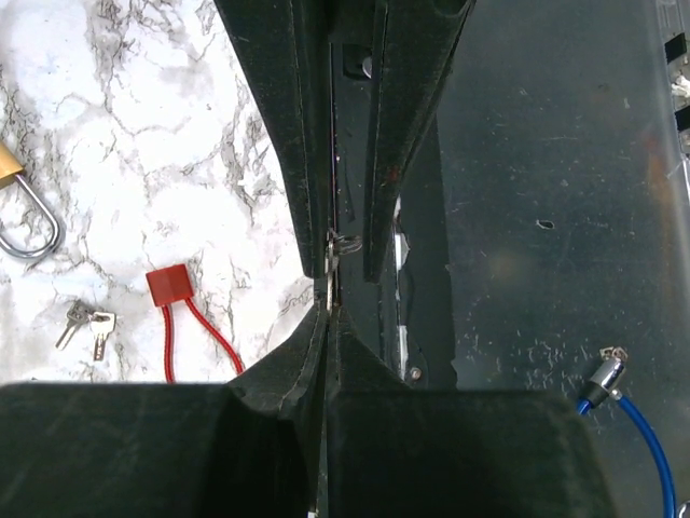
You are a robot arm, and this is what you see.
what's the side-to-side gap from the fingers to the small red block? 5.8 inches left to line up with the small red block.
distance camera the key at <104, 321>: Maybe 14.1 inches.
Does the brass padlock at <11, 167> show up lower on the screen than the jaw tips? No.
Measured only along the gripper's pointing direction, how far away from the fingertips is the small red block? About 5.5 inches, forward only.
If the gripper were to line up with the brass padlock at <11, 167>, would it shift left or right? Hmm, left.
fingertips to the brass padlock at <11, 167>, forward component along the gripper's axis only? 8.0 inches more.
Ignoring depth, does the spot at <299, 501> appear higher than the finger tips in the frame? No.
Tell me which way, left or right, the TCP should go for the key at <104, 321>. Going by the photo, left.
